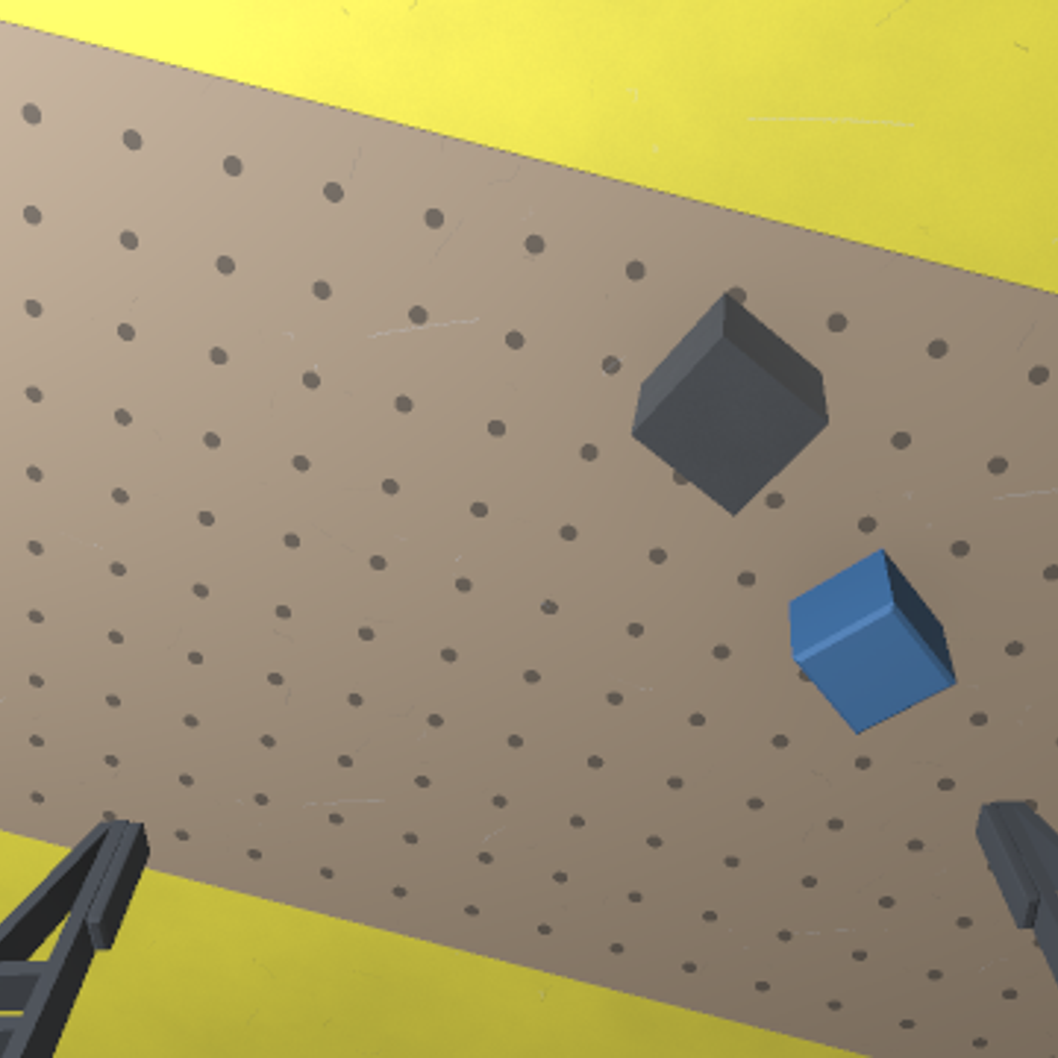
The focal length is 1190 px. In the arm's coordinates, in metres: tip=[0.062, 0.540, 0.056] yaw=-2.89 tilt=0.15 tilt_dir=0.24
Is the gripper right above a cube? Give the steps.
Cube: pixel (730, 407)
Going straight down, the gripper lands at: (653, 366)
Gap right in the picture ≈ 0.018 m
Gap up in the picture ≈ 0.004 m
Picture right, in the arm's axes = (cos(yaw), sin(yaw)) = (cos(-2.89), sin(-2.89)) = (-0.969, -0.249)
Picture up, in the arm's axes = (-sin(yaw), cos(yaw)) = (0.249, -0.969)
Move = gap right × picture right + gap up × picture up = 0.018 × (-0.969, -0.249) + 0.004 × (0.249, -0.969) = (-0.016, -0.008) m
Goal = tip + move = (0.062, 0.540) + (-0.016, -0.008) = (0.046, 0.532) m
Distance to move = √((-0.016)² + (-0.008)²) = 0.018 m
Lined up (within 0.02 m)? 0.018 < 0.02, so yes
